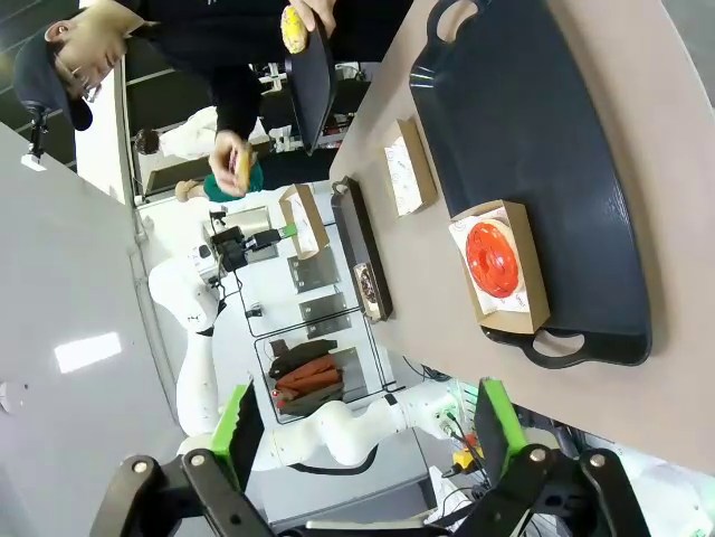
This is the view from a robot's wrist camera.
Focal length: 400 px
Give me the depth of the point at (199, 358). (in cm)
Roughly 79.4 cm.
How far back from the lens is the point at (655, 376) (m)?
Roughly 0.283 m.
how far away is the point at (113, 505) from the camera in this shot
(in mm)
Roughly 70 mm.
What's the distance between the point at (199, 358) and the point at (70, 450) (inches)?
Roughly 79.1 in.
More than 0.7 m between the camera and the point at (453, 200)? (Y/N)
N.
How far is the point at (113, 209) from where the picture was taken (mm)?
Roughly 3600 mm.
